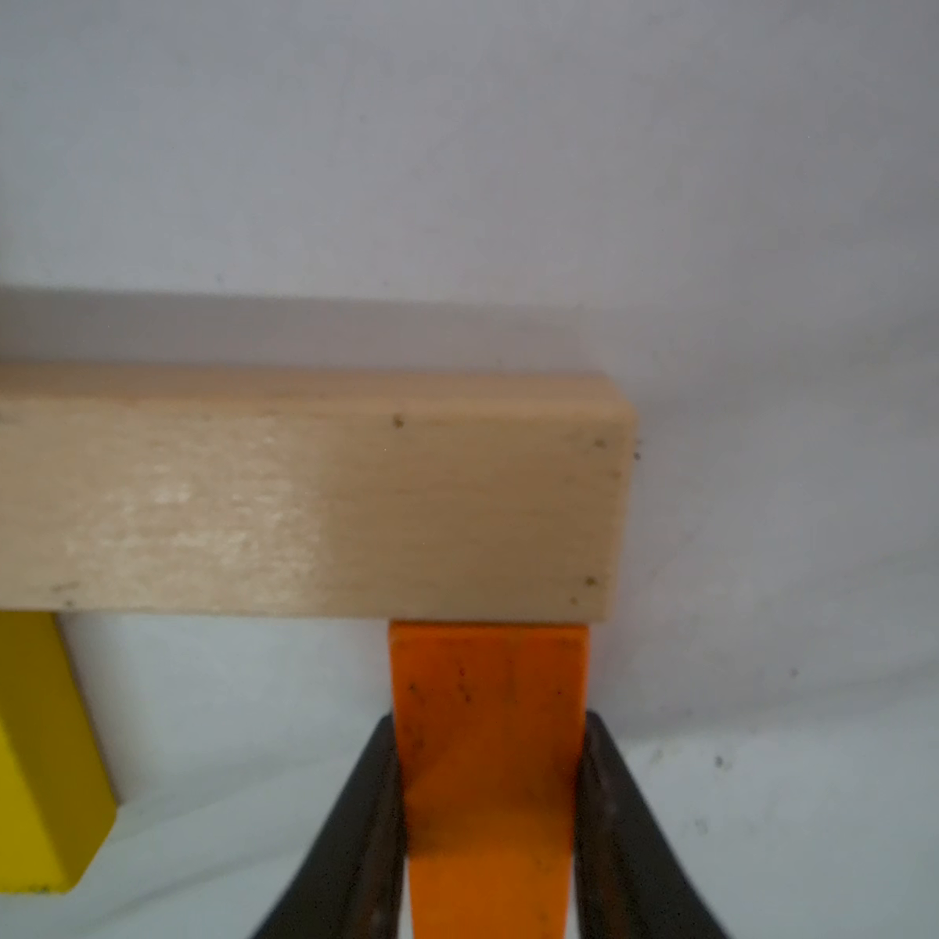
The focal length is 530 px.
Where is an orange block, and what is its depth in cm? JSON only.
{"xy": [489, 686], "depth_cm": 7.2}
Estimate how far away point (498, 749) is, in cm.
7.6
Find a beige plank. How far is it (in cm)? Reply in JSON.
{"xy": [113, 487], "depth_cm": 6.4}
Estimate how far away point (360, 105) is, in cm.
6.1
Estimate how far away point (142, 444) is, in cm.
6.2
